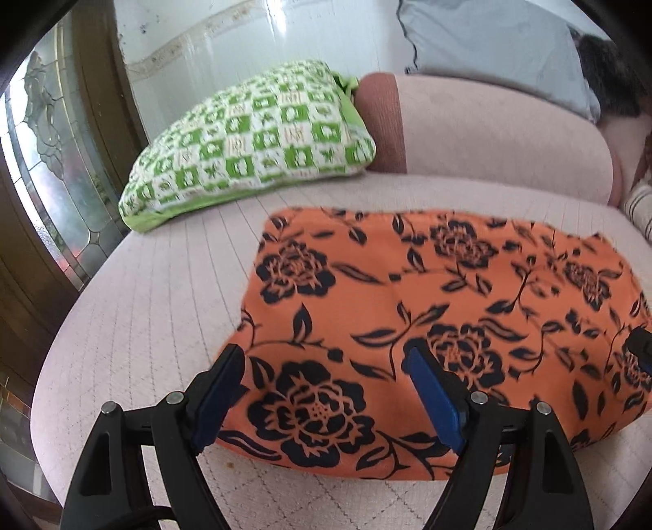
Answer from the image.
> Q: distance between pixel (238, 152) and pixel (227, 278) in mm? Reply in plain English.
The distance of pixel (238, 152) from pixel (227, 278) is about 215 millimetres.
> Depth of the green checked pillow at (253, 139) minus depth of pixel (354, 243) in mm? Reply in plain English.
The distance from the camera to the green checked pillow at (253, 139) exceeds that to pixel (354, 243) by 98 millimetres.
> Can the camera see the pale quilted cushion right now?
Yep
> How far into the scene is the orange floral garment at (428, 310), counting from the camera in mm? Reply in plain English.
The orange floral garment at (428, 310) lies at roughly 182 millimetres from the camera.
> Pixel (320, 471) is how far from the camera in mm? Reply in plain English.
From where the picture was taken, pixel (320, 471) is about 116 millimetres away.
